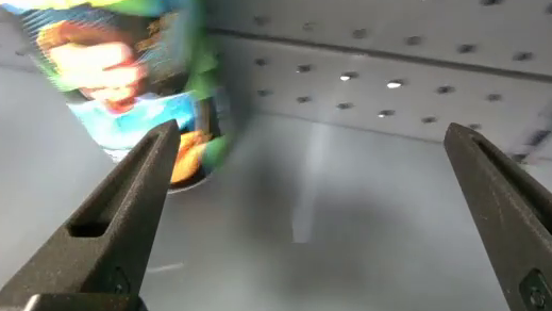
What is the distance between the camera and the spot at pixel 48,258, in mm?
around 70 millimeters
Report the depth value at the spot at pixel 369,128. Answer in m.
around 0.221 meters
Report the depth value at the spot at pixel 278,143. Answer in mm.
around 223 millimeters
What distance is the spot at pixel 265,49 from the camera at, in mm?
around 182 millimeters
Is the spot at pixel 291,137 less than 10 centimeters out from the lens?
no
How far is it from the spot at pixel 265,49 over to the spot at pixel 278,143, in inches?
around 2.5 inches
